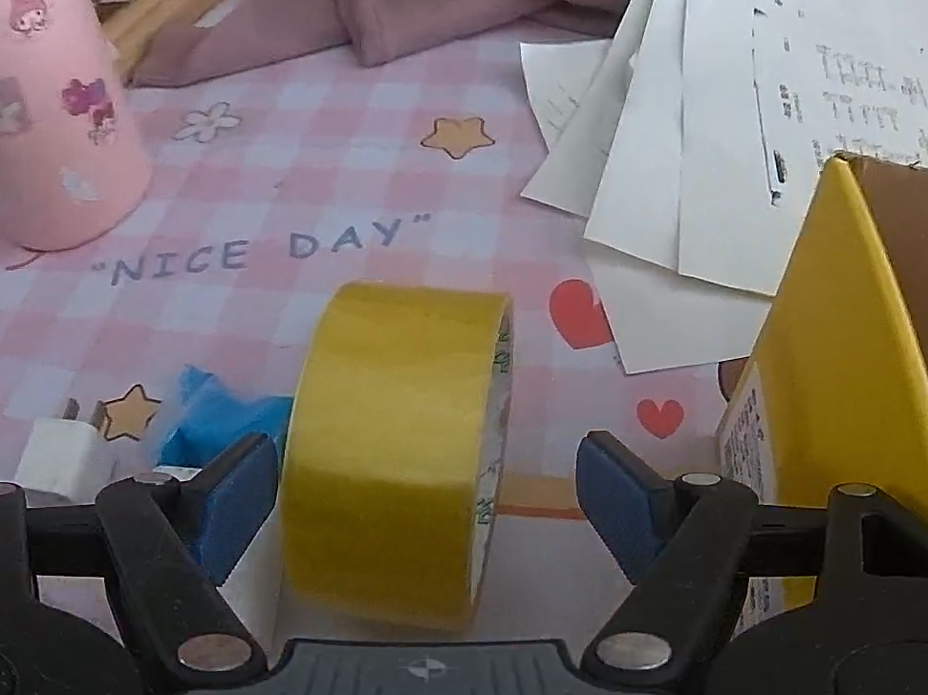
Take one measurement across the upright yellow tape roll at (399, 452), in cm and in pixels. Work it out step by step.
Physical size ≈ 8.2 cm
Edge pixels: (372, 620), (416, 288)
Size in pixels = √((416 - 372)² + (620 - 288)²) = 335 px
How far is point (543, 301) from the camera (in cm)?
27.2
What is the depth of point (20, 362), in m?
0.271
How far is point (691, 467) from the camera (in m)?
0.217
